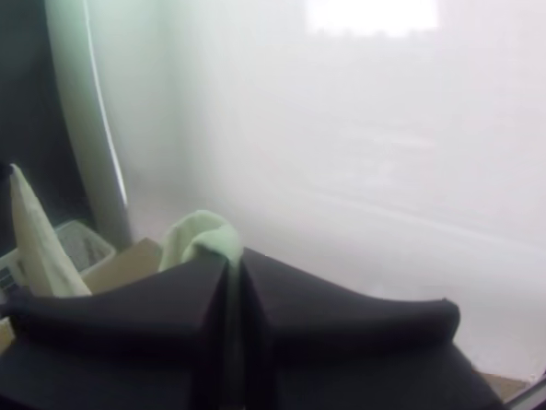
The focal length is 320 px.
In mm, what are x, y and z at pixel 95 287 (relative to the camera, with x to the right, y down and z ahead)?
(-517, 261, 813)

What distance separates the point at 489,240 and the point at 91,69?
1.45 m

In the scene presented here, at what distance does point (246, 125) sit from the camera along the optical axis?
2.457 ft

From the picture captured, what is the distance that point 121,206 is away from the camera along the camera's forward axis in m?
1.39

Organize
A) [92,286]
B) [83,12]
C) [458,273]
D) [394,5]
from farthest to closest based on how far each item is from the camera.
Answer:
[83,12]
[92,286]
[458,273]
[394,5]

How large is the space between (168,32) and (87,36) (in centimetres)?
55.7

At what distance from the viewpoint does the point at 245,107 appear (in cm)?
72.6

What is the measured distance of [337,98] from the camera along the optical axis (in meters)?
0.59

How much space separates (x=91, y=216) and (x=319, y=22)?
70.66 inches

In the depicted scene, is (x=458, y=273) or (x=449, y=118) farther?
(x=458, y=273)

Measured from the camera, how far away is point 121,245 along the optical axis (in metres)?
1.63

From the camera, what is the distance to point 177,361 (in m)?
0.04

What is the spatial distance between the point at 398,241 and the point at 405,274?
9.0cm

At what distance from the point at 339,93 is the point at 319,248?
38.8 centimetres

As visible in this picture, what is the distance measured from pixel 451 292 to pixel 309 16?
0.67 m

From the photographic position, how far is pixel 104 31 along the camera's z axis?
905 mm

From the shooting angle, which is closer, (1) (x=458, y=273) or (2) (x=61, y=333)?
(2) (x=61, y=333)

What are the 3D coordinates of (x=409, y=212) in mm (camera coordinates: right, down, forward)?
(283, 20, 614)

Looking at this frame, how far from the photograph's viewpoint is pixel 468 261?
57.3 centimetres

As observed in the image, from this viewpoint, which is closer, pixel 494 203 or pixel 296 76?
pixel 494 203

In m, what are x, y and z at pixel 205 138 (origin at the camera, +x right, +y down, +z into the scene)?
(-0.185, -0.183, 0.848)

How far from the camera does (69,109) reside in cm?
135.1

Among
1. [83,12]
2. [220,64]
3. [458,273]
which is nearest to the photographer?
[458,273]
